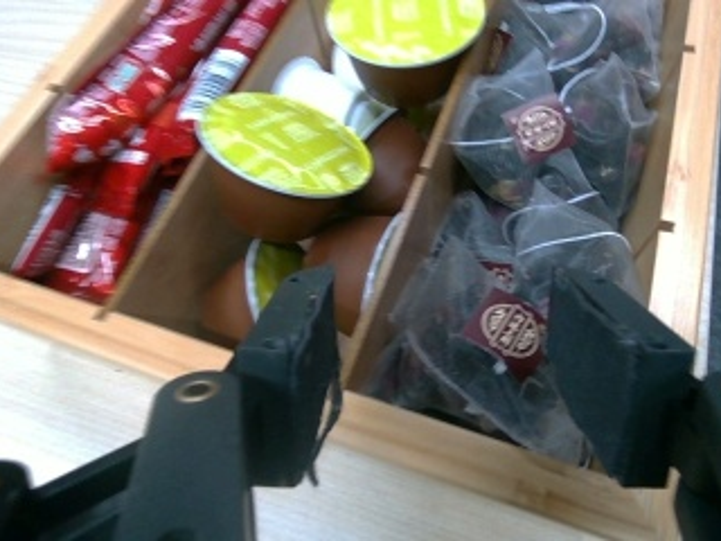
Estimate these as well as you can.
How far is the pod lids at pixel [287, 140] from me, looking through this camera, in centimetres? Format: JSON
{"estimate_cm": 15.2}
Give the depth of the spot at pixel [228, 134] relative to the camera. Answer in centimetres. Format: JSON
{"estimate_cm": 14.3}
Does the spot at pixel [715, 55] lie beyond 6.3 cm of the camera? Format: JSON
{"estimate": true}
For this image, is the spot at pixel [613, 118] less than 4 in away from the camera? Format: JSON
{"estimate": false}
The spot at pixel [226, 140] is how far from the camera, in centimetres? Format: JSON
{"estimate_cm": 14.1}
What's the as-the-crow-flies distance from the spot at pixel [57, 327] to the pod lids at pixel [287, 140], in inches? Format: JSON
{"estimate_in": 3.3}
